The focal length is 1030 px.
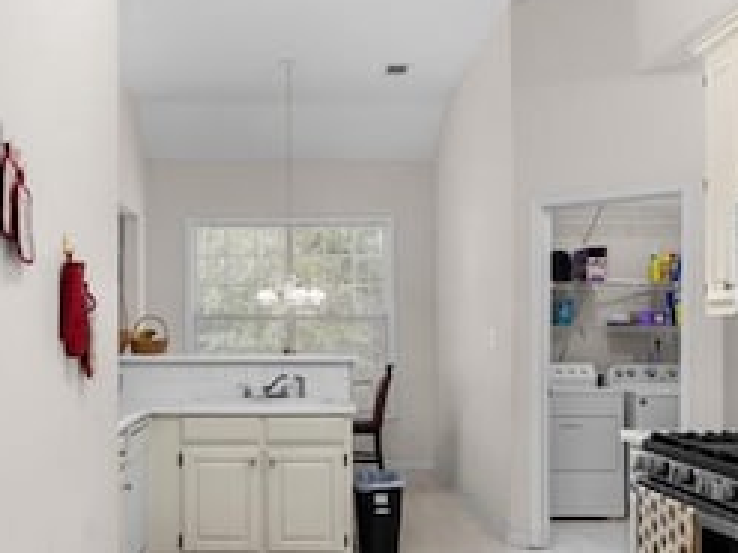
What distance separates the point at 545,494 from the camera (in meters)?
6.06

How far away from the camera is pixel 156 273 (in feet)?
28.8

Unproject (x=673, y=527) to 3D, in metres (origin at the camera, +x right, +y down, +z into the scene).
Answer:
(0.87, 0.73, 3.01)

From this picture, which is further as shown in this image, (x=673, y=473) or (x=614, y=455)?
(x=614, y=455)

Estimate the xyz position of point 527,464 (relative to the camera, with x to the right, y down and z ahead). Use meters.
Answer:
(0.91, 1.11, 6.04)

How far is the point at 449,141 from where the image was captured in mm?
8329

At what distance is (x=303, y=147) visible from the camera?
883 centimetres

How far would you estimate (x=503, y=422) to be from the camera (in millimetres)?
6315

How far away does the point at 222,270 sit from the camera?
8.92m

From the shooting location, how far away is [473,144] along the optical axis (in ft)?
24.0

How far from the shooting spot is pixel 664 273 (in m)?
7.81

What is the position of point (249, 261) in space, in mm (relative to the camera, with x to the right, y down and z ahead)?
(-1055, -118, 8968)

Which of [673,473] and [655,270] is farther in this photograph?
[655,270]

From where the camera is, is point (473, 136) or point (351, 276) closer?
point (473, 136)

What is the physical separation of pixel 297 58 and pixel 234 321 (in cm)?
263

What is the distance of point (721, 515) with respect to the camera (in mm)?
2747

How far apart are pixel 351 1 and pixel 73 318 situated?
365 centimetres

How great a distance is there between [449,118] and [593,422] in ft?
8.72

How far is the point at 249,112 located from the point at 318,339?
2008 millimetres

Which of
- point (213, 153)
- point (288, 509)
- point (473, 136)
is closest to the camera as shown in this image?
point (288, 509)

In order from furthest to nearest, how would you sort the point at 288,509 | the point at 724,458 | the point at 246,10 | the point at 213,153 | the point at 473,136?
the point at 213,153 → the point at 473,136 → the point at 246,10 → the point at 288,509 → the point at 724,458

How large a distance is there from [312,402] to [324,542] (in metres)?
0.92

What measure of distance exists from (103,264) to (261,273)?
544 centimetres
